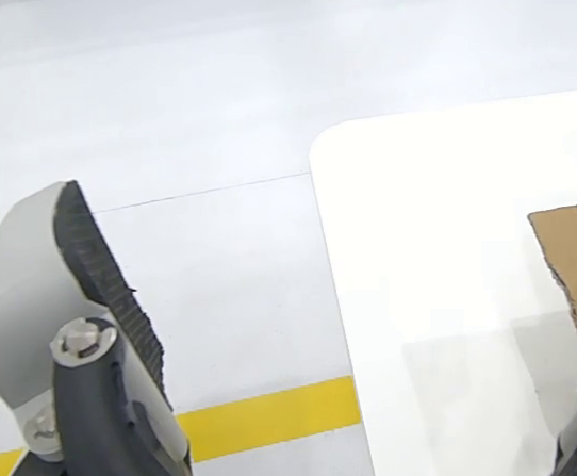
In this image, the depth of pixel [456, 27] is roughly 1.82 meters.
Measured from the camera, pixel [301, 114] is 1.59 meters away.
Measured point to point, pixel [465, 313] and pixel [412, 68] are 1.51 meters apart.
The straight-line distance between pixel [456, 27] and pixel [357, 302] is 1.78 meters.
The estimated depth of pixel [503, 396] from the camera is 0.31 meters.
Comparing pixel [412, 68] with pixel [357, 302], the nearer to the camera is pixel [357, 302].
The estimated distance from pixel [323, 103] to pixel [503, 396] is 1.41 meters.
